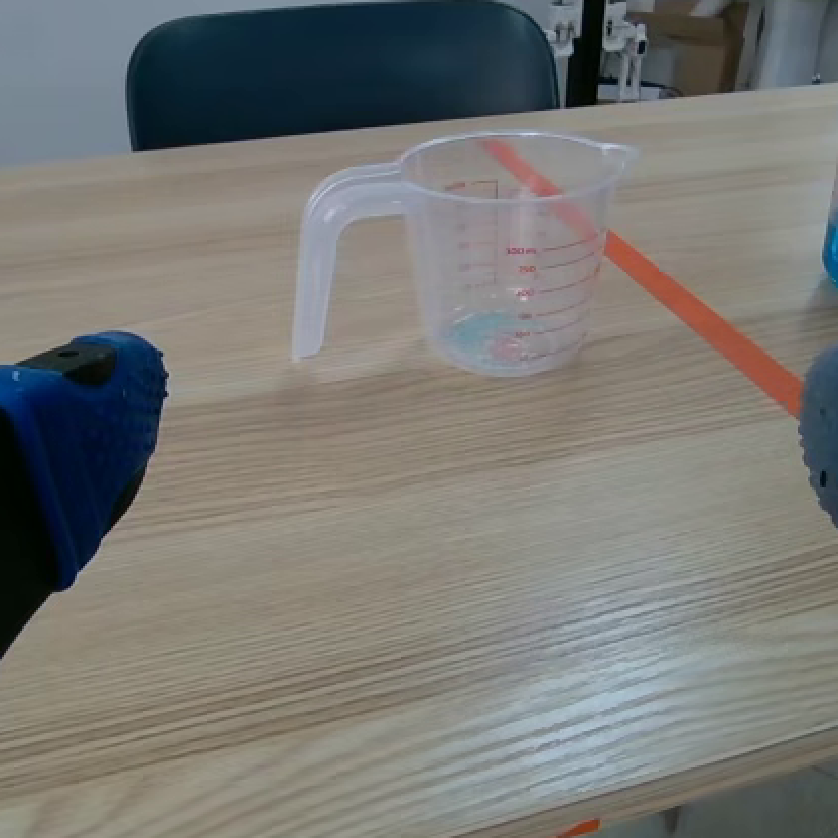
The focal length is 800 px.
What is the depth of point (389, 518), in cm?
27.5
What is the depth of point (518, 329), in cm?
32.7
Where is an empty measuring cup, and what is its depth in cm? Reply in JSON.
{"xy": [492, 248], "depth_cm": 29.9}
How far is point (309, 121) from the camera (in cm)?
77.6
